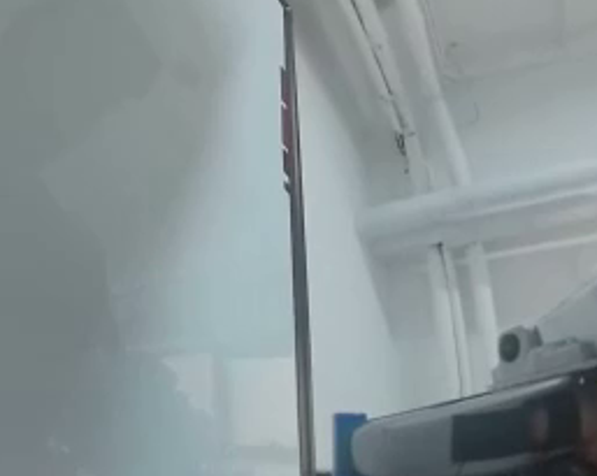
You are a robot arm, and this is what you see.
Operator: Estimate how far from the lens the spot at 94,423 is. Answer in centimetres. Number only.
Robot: 10.8
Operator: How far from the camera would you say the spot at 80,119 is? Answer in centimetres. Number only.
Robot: 14.4
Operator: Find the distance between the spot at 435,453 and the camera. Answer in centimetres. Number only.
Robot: 11.1
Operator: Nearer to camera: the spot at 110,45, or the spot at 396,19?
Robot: spot at 110,45
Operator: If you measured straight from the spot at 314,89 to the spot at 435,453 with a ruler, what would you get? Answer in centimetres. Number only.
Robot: 172.5
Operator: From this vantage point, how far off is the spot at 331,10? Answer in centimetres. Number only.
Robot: 185.6
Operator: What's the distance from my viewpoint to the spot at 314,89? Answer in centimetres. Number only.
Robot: 164.8
